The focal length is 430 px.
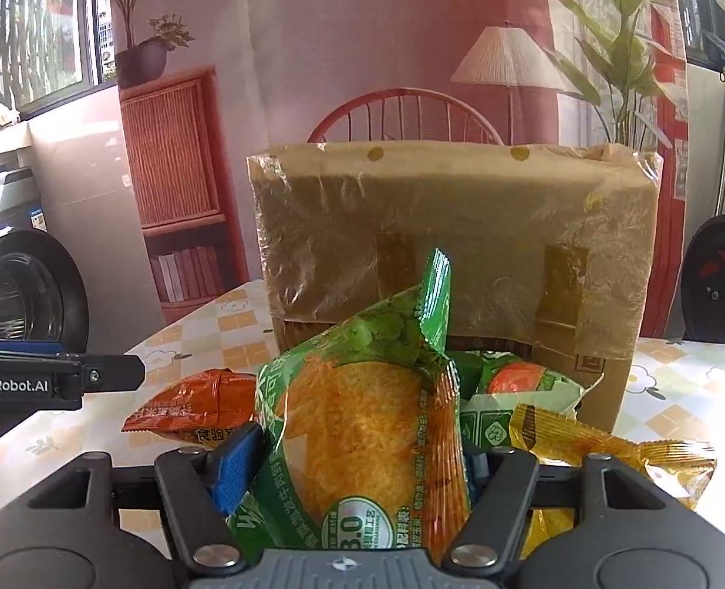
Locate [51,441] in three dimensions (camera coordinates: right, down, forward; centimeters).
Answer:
(-33.1, 15.2, 36.1)

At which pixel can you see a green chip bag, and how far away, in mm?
(365, 411), 106 mm

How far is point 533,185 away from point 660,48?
0.894 m

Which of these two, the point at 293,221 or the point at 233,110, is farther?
the point at 233,110

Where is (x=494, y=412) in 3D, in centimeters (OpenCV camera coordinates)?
(6.1, 5.4, 19.0)

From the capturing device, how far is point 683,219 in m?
0.853

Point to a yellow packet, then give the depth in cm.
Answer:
(607, 440), 16.7 cm

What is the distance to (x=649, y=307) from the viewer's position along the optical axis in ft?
3.067

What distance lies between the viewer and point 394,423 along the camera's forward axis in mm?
105

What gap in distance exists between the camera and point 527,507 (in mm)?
69

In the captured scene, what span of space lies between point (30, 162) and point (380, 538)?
145.6 cm

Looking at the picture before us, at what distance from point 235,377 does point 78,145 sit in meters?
1.134

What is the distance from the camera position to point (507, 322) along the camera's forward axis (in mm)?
276

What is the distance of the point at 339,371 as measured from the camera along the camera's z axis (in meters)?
0.114

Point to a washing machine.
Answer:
(19,293)

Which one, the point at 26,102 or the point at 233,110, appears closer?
the point at 233,110

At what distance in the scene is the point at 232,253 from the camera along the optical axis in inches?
32.34

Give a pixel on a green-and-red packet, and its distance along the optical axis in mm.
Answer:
[518, 387], 197 mm

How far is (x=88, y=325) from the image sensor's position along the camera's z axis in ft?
3.617

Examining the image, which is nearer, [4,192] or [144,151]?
[144,151]

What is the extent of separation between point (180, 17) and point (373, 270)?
695mm
